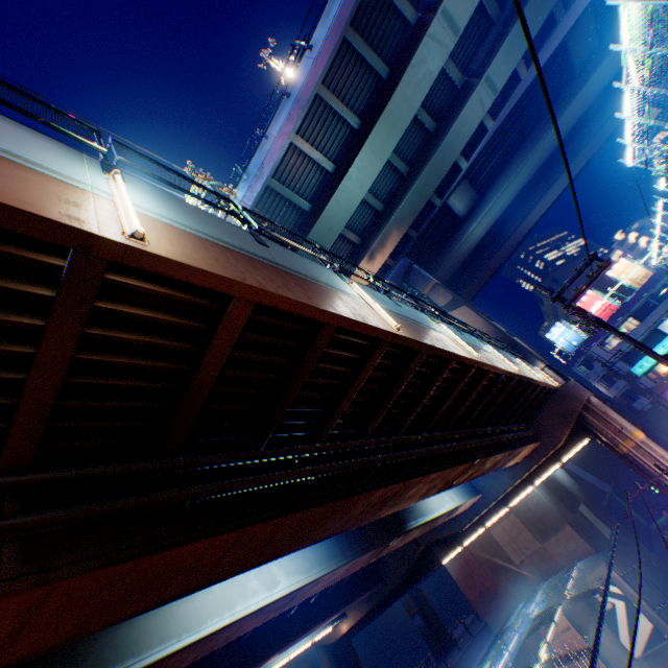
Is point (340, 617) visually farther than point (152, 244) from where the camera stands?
Yes

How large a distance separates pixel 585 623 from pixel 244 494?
35478 millimetres

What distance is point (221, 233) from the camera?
544 centimetres

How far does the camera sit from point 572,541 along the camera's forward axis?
90.4 ft

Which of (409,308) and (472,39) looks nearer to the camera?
(409,308)

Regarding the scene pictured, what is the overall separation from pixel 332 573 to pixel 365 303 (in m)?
10.9

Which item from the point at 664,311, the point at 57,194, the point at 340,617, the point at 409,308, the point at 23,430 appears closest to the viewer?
the point at 57,194

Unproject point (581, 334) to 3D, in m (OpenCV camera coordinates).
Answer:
(36.95, 0.08, 49.78)

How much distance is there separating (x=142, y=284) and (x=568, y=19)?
122ft

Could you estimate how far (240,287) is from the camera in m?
4.34

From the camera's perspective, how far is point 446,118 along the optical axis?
22.0 metres

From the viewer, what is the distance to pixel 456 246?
32.5 metres

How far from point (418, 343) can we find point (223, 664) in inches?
808

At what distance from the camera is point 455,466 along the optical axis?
11.9m

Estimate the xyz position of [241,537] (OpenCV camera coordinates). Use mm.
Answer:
(-1569, 3447, 5672)

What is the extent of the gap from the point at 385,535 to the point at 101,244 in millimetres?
15916

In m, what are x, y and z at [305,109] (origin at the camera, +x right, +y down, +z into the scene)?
(-1.52, -11.94, 17.73)

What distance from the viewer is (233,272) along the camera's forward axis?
439 cm

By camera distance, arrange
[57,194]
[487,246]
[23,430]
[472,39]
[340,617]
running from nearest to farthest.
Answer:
[57,194] → [23,430] → [472,39] → [340,617] → [487,246]

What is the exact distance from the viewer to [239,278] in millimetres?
4363

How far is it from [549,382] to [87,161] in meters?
23.7

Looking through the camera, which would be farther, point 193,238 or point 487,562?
point 487,562

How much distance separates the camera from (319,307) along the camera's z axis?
5.39m
